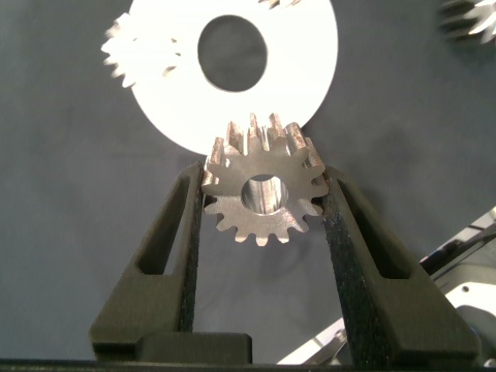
Weighing the white disc against the smaller gear at pixel 144,52 for camera distance, the nearer is the smaller gear.
A gripper closing on the smaller gear at pixel 144,52 needs an opening of about 1.5 inches.
The Euclidean distance from the smaller gear at pixel 144,52 to the white disc at pixel 189,107 measures 2.0 inches.
